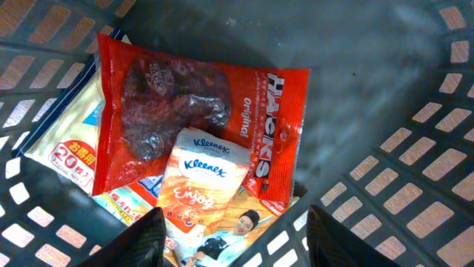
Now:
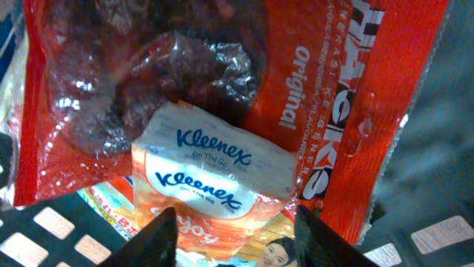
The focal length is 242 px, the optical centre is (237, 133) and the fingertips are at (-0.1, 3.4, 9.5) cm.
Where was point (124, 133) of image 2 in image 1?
[158, 147]
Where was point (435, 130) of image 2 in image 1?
[321, 137]
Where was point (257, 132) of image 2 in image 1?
[229, 139]
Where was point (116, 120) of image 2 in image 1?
[155, 140]
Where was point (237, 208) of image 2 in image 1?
[224, 176]
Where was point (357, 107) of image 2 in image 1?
[278, 126]
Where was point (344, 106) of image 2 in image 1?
[271, 125]
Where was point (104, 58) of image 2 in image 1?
[152, 108]
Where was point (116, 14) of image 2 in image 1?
[159, 86]
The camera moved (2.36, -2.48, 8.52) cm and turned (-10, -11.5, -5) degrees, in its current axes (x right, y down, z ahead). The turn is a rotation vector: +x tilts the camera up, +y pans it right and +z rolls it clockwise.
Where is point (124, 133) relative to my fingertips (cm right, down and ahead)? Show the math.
Same point in image 1: (158, 147)
Lens distortion: small
Corrected for the turn = (158, 147) rotated by (10, 11.5, 5) degrees = (210, 100)
Shift in x = 210 - 124 = 86 px
Pixels from centre = 210 - 237 = -27 px
Depth = (focal length · move right - pixels from centre · move ahead) / shift = (242 · 2.36 - (-27) · 8.52) / 86 = (571.12 - (-230.04)) / 86 = 801.16 / 86 = 9.3 cm
Right of the camera = (x - centre x) · depth / focal length = (124 - 237) · 9.3 / 242 = -4.3 cm
Down from the camera = (y - centre y) · depth / focal length = (133 - 133) · 9.3 / 242 = 0.0 cm
From the fingertips = (right, down, depth) - fingertips = (-4.3, 0.0, 9.3) - (-0.1, 3.4, 9.5) = (-4.2, -3.4, -0.2) cm
Between the fingers? no
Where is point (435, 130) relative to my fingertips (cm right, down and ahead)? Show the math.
Same point in image 1: (321, 137)
Lens distortion: small
Corrected for the turn = (321, 137) rotated by (10, 11.5, 5) degrees = (383, 103)
Shift in x = 383 - 435 = -52 px
Pixels from centre = 383 - 237 = 146 px
Depth = (focal length · move right - pixels from centre · move ahead) / shift = (242 · 2.36 - 146 · 8.52) / (-52) = (571.12 - 1243.92) / (-52) = -672.8 / (-52) = 12.9 cm
Right of the camera ≈ 10.7 cm
Down from the camera ≈ -0.2 cm
From the fingertips = (right, down, depth) - fingertips = (10.7, -0.2, 12.9) - (-0.1, 3.4, 9.5) = (10.8, -3.6, 3.4) cm
Between the fingers? no
